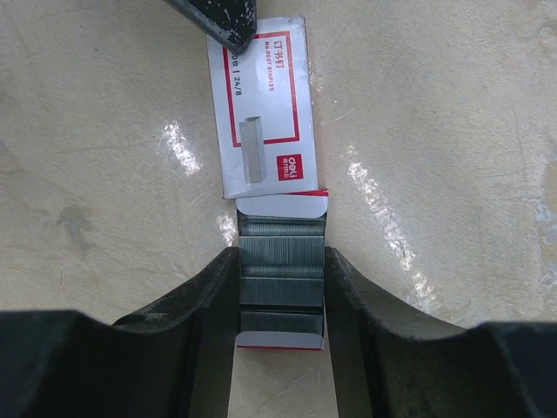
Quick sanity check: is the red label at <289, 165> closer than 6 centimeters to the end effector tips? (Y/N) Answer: Y.
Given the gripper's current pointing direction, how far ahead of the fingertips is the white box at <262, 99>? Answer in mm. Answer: Around 39 millimeters.
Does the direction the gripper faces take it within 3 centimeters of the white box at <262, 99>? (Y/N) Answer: N.
